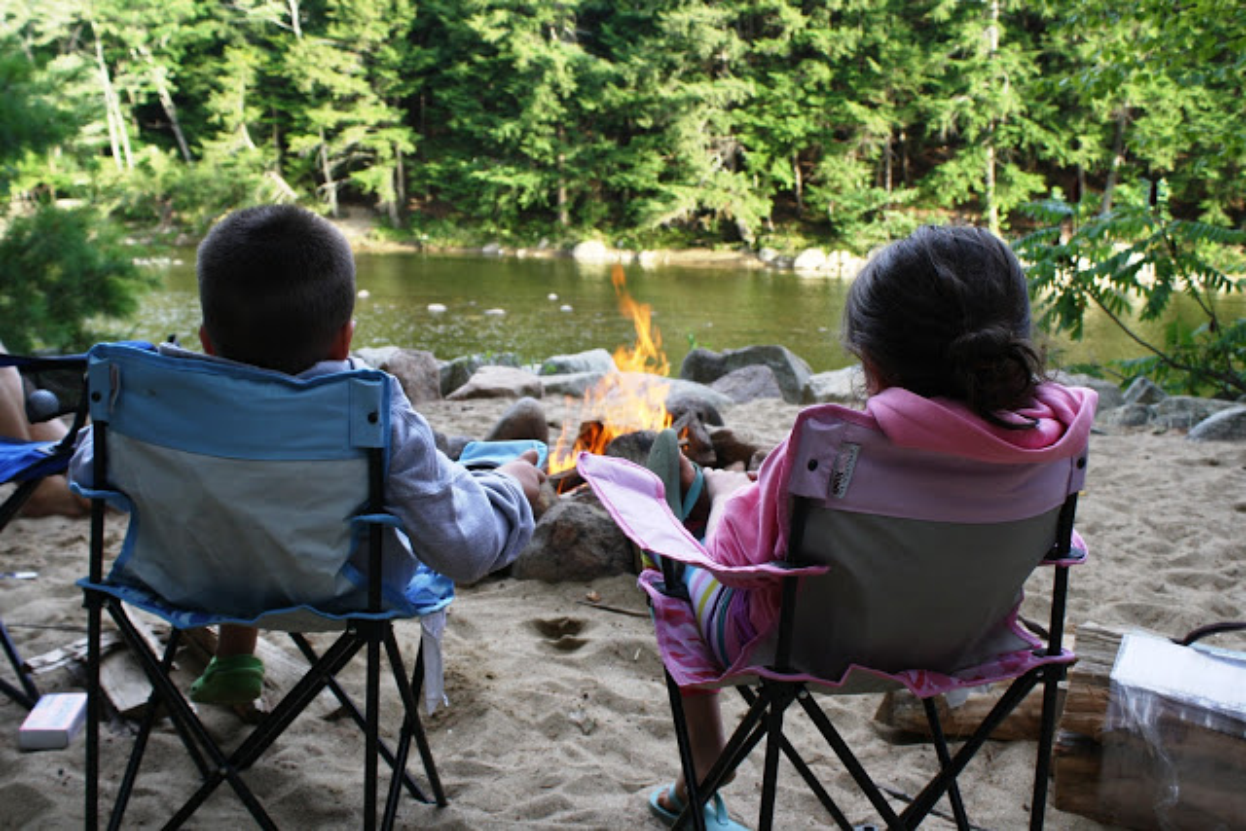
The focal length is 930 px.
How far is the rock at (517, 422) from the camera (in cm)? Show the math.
Edge pixels: (486, 436), (549, 436)
True size ~ 28.4 cm
Apparent size = 549 - 486 = 63 px
Depth = focal length * true size / apparent size = 930 * 28.4 / 63 = 419.2 cm
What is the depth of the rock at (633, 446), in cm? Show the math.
Edge pixels: (608, 443), (648, 455)
True size ~ 15.3 cm
Apparent size = sqrt((648 - 608)**2 + (455 - 443)**2) = 42 px
Depth = focal length * true size / apparent size = 930 * 15.3 / 42 = 338.8 cm
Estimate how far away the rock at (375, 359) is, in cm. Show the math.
Edge pixels: (351, 353), (399, 349)
True size ~ 39.6 cm
Apparent size = sqrt((399 - 351)**2 + (353 - 349)**2) = 48 px
Depth = focal length * true size / apparent size = 930 * 39.6 / 48 = 767.2 cm
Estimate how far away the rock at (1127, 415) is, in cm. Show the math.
Edge pixels: (1098, 415), (1150, 415)
True size ~ 33.9 cm
Apparent size = 1150 - 1098 = 52 px
Depth = focal length * true size / apparent size = 930 * 33.9 / 52 = 606.3 cm
